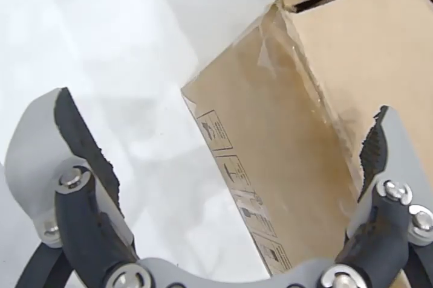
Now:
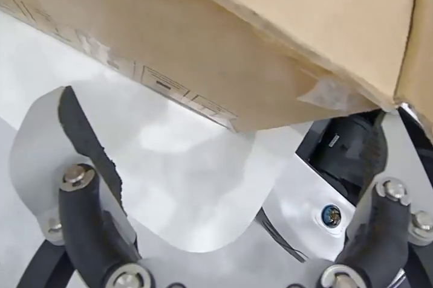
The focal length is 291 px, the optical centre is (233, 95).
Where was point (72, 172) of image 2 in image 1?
on the gripper
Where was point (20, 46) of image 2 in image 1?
hidden
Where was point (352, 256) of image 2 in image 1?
on the gripper
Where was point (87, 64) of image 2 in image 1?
out of view
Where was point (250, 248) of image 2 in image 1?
out of view
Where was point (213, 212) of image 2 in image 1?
out of view
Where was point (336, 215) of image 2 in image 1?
out of view
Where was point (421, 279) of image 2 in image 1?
on the gripper
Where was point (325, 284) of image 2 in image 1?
on the gripper
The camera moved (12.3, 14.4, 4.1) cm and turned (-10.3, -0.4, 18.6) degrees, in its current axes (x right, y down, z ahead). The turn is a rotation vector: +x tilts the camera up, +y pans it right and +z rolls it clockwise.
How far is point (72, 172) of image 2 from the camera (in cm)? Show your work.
In image 1: it moves with the camera, so can't triangulate
Depth by eye ≈ 7.8 cm
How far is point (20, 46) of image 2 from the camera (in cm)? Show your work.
In image 1: hidden, so can't triangulate
Depth by eye ≈ 20.3 cm
